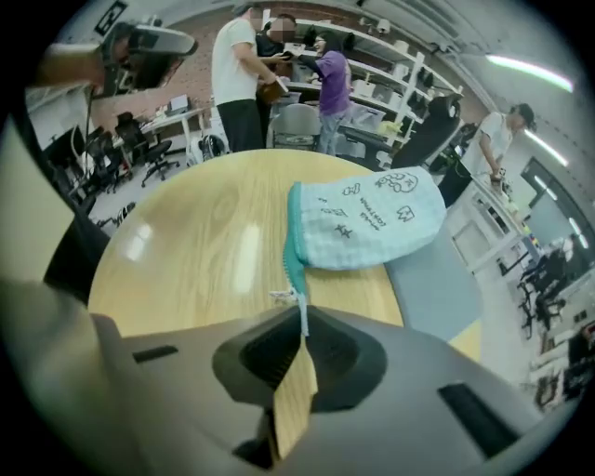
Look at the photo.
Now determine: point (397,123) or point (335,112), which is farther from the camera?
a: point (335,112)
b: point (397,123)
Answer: b
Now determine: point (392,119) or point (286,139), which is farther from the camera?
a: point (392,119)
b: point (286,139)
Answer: a
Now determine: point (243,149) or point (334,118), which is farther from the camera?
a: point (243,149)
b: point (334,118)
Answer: b
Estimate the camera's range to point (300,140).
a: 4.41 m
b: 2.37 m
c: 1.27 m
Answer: c
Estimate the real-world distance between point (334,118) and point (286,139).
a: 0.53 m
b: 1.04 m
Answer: a
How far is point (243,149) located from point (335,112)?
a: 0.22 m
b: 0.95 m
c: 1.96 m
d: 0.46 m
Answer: b
